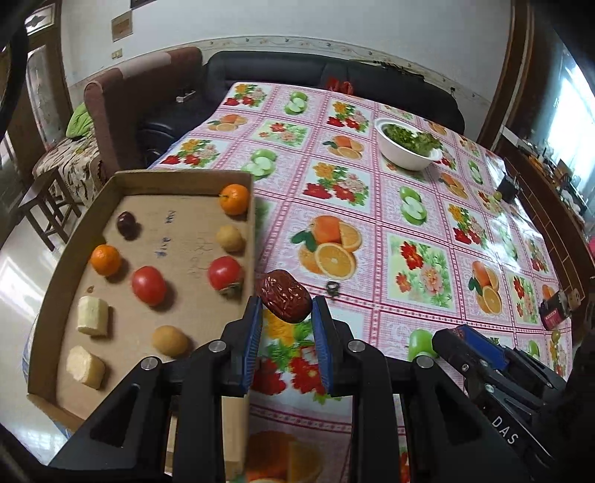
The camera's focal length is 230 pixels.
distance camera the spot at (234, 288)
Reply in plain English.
The distance from the camera to the spot at (234, 288) is 187 mm.
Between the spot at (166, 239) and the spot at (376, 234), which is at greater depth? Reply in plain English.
Comparing the spot at (166, 239) with the spot at (376, 234), the object at greater depth is the spot at (376, 234).
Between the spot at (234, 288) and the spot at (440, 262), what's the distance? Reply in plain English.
From the spot at (234, 288) to the spot at (440, 262) it is 254 mm.
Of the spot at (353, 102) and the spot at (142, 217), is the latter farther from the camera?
no
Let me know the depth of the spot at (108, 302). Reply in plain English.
Looking through the camera, the spot at (108, 302) is about 170 mm away.
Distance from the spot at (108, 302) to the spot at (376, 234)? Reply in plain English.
Measured in 3D, the distance from the spot at (376, 234) to the spot at (108, 302) is 314 mm.
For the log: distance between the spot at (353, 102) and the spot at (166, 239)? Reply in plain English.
The straight-line distance between the spot at (353, 102) and the spot at (166, 239) is 504 mm.
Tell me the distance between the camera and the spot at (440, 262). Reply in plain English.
From the lens, the spot at (440, 262) is about 251 mm away.
